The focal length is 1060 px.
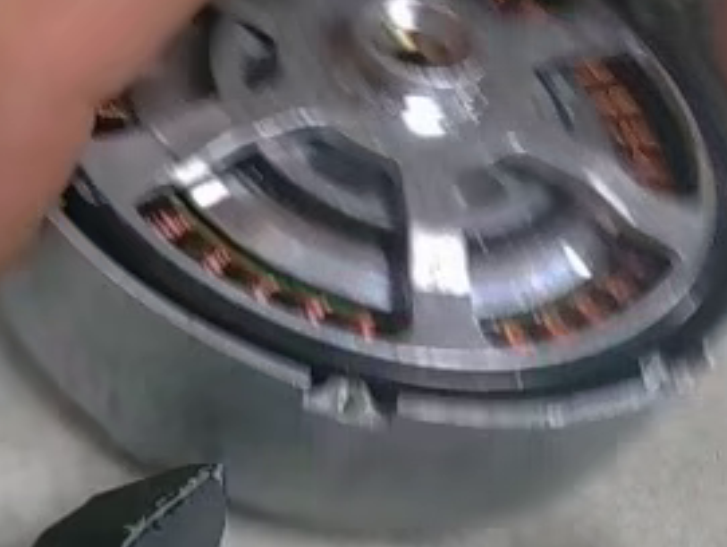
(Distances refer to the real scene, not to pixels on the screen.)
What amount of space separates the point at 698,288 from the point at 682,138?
0.02m

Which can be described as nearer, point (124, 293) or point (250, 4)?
point (124, 293)

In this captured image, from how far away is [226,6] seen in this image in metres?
0.11

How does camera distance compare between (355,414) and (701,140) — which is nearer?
(355,414)

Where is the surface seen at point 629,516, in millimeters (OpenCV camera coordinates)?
(30, 28, 116)

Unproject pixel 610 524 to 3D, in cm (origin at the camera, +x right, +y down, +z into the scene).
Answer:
(2.8, 2.8, 11.5)

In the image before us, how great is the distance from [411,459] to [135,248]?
0.03 m

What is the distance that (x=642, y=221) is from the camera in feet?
0.34

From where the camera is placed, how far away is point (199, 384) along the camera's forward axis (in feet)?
0.29

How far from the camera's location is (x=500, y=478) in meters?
0.10

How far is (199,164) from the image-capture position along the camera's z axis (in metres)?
0.09

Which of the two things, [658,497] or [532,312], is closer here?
[532,312]

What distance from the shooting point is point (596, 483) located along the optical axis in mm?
117

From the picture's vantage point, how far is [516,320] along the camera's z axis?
0.09 meters

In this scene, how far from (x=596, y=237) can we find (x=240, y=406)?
0.126 ft

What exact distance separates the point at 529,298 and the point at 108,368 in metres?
0.04

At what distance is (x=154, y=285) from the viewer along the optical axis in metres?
0.09

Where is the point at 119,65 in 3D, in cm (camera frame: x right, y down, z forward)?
(-1.8, -1.5, 8.1)

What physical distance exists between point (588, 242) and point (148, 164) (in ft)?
0.14

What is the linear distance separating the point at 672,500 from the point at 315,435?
52 mm

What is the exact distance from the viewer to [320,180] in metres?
0.10
